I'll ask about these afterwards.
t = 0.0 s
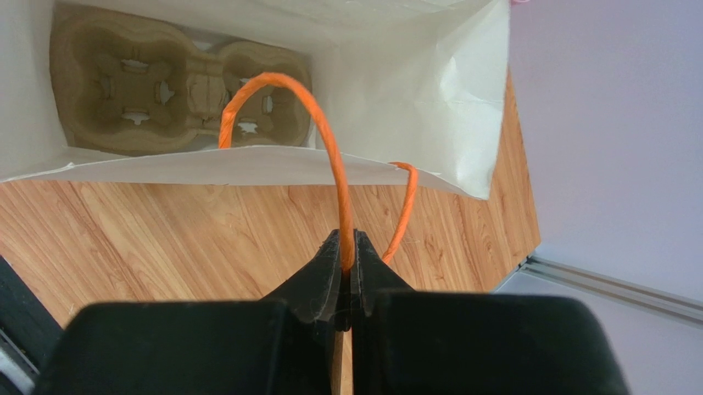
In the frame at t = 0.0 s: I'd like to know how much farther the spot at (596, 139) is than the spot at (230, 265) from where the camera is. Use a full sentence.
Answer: Compared with the spot at (230, 265), the spot at (596, 139) is farther from the lens by 6 inches.
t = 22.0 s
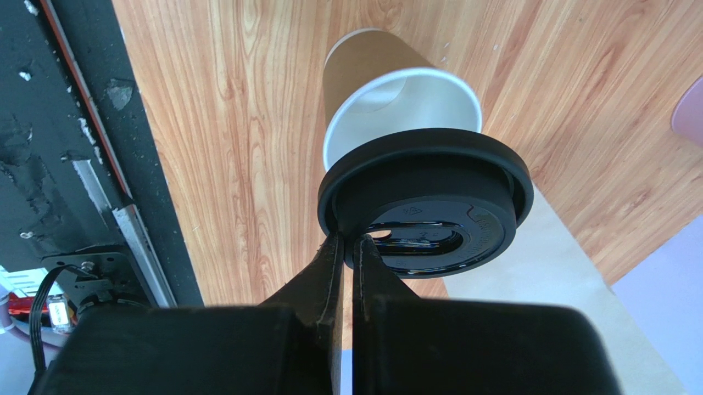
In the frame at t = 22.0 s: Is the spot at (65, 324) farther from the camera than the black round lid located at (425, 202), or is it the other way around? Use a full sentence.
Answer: Comparing the spot at (65, 324) with the black round lid located at (425, 202), the object at greater depth is the spot at (65, 324).
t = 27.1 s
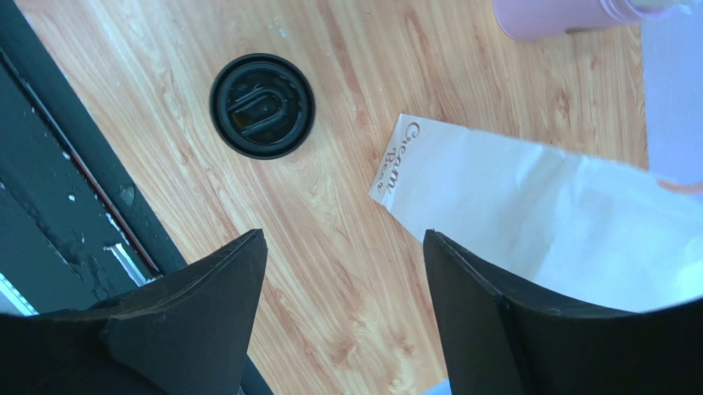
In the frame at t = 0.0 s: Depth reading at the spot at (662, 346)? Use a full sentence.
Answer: The photo places the spot at (662, 346) at a depth of 21 inches.
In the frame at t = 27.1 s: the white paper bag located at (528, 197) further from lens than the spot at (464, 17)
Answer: no
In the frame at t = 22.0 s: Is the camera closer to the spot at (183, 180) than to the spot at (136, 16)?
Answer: no
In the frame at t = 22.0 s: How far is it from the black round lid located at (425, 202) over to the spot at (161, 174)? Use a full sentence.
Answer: The real-world distance between the black round lid located at (425, 202) and the spot at (161, 174) is approximately 10 inches.
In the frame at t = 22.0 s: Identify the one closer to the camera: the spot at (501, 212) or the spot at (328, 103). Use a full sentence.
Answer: Comparing how far the spot at (501, 212) and the spot at (328, 103) are from the camera, the nearer is the spot at (501, 212).
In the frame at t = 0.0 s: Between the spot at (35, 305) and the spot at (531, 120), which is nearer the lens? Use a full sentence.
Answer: Looking at the spot at (531, 120) and the spot at (35, 305), what sits nearer the lens is the spot at (35, 305).
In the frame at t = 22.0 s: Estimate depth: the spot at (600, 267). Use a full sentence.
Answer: The estimated depth of the spot at (600, 267) from the camera is 23 inches.
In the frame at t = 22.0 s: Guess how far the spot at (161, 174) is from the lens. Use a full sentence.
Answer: The camera depth at the spot at (161, 174) is 12 inches.
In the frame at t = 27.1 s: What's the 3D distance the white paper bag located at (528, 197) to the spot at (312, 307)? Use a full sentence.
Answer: distance from the white paper bag located at (528, 197) to the spot at (312, 307) is roughly 13 inches
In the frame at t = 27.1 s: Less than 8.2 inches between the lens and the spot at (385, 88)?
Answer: no
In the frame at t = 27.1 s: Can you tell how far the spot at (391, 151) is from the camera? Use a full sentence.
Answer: The depth of the spot at (391, 151) is 17 inches.
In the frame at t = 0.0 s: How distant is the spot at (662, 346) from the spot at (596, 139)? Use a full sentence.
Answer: The 3D distance between the spot at (596, 139) and the spot at (662, 346) comes to 13 inches.
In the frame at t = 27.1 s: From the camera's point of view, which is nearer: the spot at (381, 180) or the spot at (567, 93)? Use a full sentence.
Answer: Comparing the spot at (381, 180) and the spot at (567, 93), the smaller distance from the camera belongs to the spot at (381, 180).
